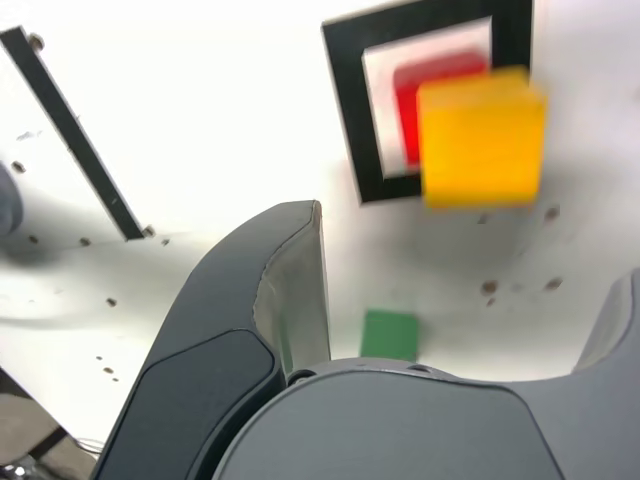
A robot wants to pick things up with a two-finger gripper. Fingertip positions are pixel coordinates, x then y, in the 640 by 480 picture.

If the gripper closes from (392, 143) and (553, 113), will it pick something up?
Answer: Yes

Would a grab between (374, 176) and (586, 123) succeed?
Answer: Yes

